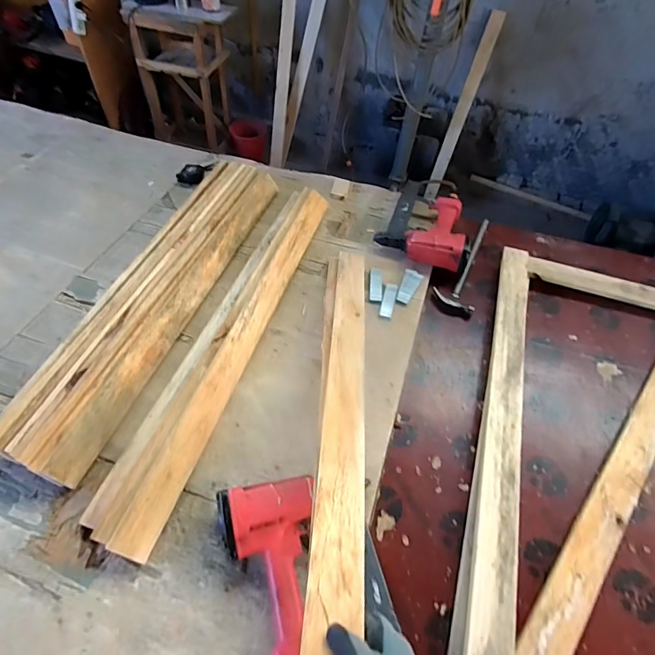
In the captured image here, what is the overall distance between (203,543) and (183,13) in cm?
225.9

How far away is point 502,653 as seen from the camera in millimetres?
528

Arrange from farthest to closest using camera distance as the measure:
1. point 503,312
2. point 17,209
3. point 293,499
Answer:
point 17,209 → point 503,312 → point 293,499

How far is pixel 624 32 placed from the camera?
6.017 ft

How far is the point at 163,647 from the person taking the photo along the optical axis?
0.556 m

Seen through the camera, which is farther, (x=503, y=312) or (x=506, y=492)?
(x=503, y=312)

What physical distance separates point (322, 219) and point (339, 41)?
157.0cm

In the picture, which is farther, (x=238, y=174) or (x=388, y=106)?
(x=388, y=106)

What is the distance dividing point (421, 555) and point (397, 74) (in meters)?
1.972

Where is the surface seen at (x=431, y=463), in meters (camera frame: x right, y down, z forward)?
(0.187, 0.245, 0.731)

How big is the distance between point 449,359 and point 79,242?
36.92 inches

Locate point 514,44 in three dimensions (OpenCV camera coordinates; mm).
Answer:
(901, -1365, 1960)

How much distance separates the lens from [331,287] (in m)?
0.902

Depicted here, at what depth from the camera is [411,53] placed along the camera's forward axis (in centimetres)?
180.5

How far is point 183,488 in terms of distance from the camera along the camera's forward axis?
0.673 m

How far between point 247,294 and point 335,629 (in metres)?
0.659

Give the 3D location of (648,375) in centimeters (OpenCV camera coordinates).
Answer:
(68.8, 10.2, 87.1)

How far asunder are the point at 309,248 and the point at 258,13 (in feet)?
5.889

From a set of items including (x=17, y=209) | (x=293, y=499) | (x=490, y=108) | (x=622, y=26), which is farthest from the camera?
(x=490, y=108)

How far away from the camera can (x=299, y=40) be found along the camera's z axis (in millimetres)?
2006

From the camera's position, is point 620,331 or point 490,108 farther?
point 490,108

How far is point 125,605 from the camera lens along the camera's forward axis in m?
0.581

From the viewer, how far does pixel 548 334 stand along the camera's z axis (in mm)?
939
